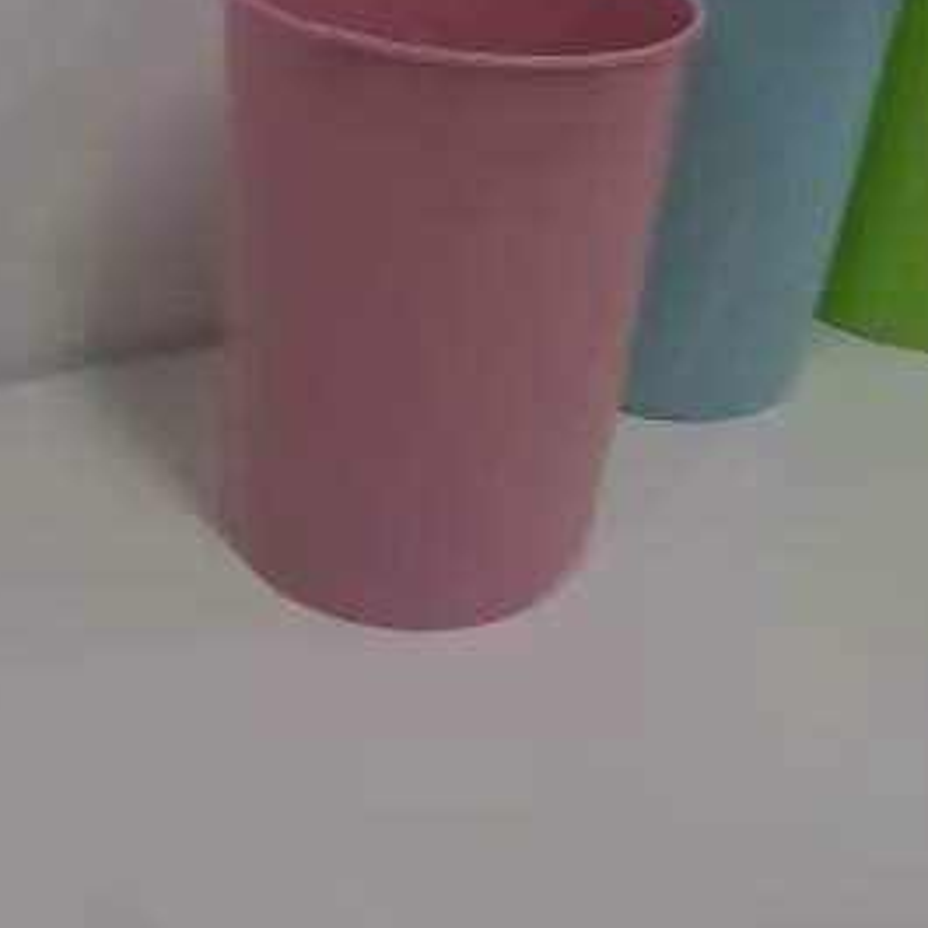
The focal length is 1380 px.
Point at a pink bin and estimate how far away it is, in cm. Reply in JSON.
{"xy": [439, 208], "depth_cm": 42.0}
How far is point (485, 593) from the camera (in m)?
0.504
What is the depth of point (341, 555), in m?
0.493
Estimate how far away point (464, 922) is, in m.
0.396
